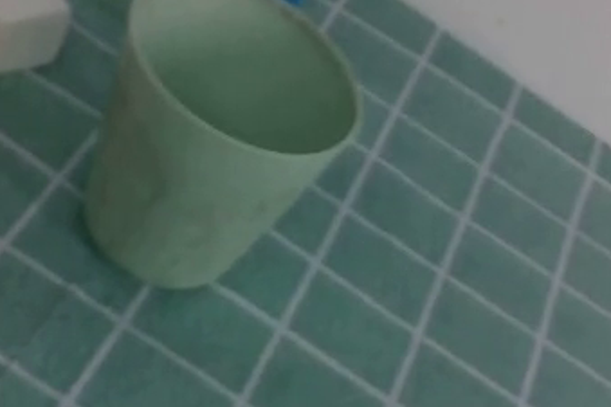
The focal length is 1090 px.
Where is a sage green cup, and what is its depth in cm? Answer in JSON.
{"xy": [218, 139], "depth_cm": 31.9}
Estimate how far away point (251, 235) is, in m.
0.372
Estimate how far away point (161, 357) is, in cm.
37.9
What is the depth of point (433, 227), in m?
0.481
